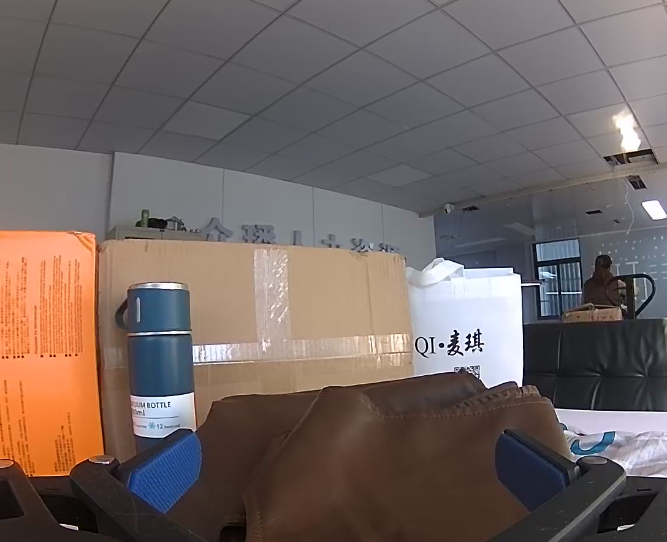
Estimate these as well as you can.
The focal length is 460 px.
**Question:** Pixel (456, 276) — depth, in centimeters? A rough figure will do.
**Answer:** 71

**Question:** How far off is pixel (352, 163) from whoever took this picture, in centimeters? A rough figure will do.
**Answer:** 455

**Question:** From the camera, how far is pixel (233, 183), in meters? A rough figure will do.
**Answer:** 4.53

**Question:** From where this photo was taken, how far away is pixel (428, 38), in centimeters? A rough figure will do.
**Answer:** 250

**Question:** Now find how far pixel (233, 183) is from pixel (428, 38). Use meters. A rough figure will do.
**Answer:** 2.62

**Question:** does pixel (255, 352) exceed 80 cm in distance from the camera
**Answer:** No.

